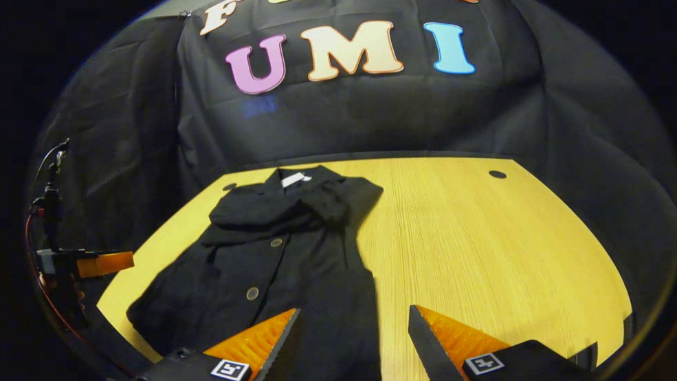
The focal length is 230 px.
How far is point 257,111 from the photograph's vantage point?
36.19 inches

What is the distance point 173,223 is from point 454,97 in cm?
109.1

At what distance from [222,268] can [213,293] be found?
0.06 metres

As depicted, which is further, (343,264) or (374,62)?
(374,62)

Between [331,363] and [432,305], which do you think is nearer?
[331,363]

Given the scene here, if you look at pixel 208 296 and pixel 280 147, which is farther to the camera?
pixel 280 147

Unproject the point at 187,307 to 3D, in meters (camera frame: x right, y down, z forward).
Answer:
(-0.234, 0.181, 0.240)

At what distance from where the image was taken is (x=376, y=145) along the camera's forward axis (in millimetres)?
916

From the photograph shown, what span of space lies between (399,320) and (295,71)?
0.98 metres

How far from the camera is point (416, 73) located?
731 mm

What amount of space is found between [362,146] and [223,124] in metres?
0.68

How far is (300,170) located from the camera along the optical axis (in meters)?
0.72

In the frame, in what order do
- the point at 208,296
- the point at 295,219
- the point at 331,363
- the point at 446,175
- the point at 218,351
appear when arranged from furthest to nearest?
the point at 446,175, the point at 295,219, the point at 208,296, the point at 331,363, the point at 218,351

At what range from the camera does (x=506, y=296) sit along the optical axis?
0.19m

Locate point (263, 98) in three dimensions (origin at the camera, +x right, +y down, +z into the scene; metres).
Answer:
(-0.322, -0.470, 0.886)

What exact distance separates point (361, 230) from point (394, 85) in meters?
0.69

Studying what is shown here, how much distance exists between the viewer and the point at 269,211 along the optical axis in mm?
389

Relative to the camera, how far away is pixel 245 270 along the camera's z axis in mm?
313

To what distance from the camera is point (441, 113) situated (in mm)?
792

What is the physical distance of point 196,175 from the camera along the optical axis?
1109 millimetres

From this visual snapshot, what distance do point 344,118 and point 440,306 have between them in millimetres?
833

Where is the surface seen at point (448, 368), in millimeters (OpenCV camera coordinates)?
(46, 80, 57)

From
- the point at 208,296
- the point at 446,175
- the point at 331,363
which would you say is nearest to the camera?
the point at 331,363
